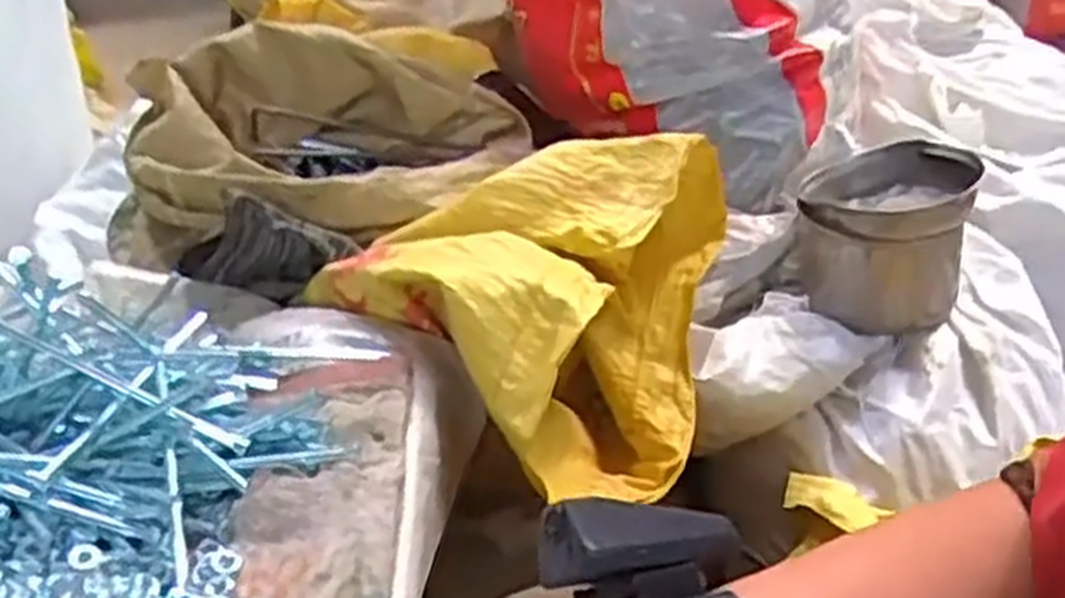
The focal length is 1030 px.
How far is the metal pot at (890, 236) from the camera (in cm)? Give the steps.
Edge pixels: (891, 142), (891, 335)
Physical size ≈ 16.4 cm
Size in the image = 335 - 142 = 193 px
Depth = focal length · physical size / size in the image = 1030 · 16.4 / 193 = 87.5 cm
